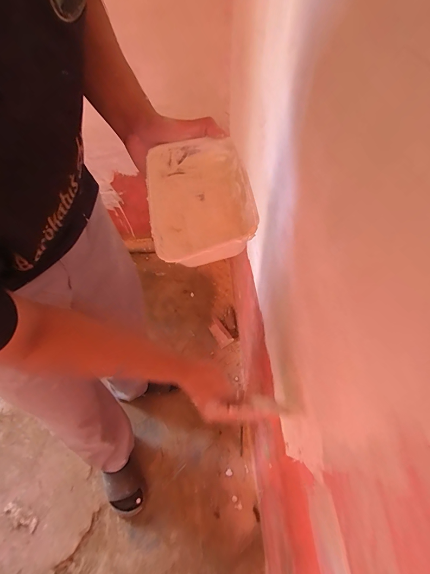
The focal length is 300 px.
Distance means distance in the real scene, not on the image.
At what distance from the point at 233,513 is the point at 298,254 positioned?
950mm

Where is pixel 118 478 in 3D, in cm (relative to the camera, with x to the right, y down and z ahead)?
(-31.7, 62.7, 99.1)

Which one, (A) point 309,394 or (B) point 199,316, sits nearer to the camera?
(A) point 309,394

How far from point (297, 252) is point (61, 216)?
12.49 inches

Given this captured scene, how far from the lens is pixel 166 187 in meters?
0.414

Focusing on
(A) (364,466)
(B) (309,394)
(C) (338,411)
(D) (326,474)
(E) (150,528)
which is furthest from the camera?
(E) (150,528)

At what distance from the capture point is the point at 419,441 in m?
0.203

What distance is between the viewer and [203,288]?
1456 millimetres

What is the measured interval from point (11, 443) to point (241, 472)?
33.20 inches

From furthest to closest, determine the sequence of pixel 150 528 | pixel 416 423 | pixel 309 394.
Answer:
pixel 150 528, pixel 309 394, pixel 416 423

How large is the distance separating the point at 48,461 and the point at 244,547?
0.712 m

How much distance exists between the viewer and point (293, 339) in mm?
488

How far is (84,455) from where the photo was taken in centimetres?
85.7

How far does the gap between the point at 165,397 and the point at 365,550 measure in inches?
36.63

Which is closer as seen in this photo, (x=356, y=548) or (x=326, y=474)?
(x=356, y=548)

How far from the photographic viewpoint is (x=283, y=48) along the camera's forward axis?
1.417 ft

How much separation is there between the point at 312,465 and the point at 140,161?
19.34 inches

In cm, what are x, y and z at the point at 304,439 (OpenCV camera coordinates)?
(13.7, 23.2, 46.0)

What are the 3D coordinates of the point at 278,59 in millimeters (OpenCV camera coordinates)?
(97, -347, 460)

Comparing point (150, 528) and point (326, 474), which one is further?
point (150, 528)

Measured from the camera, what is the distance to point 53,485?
3.320 ft

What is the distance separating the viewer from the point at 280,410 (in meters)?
0.595

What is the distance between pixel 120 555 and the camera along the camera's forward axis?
906 millimetres
